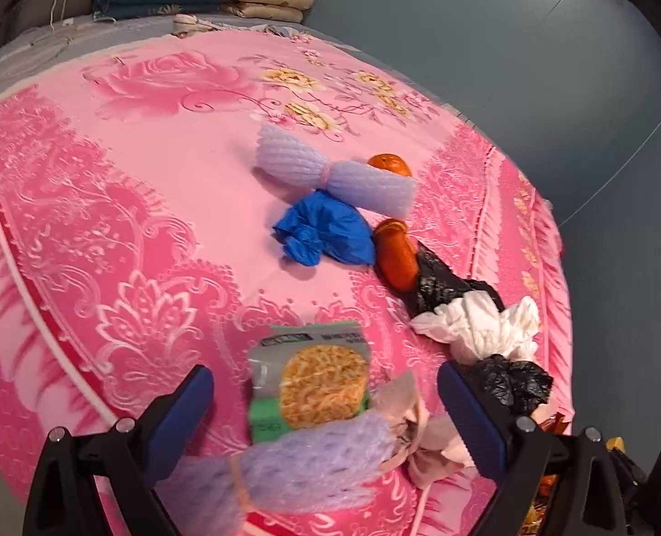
What is the depth value of the crumpled pale pink wrapper at (421,438) (cm)? around 13.7 centimeters
Between the knotted white plastic bag at (485,329) and the spot at pixel (480,413), which is at greater depth? the knotted white plastic bag at (485,329)
Estimate the camera's range to the pink floral cover at (97,205). (Unit: cm) around 15.6 centimeters
Guess how far the green-and-grey instant-noodle packet at (311,383) is from the lens. (Unit: cm) around 11.8 centimeters
please estimate depth for the black plastic bag at (444,285)
(Unit: cm) around 22.1 centimeters
Estimate the camera's range to the crumpled blue plastic bag at (325,235). (Unit: cm) around 21.2 centimeters
Depth reading at the spot at pixel (87,288) (cm)? around 12.2 centimeters
Depth reading at the spot at pixel (436,503) (cm)? around 13.6 centimeters
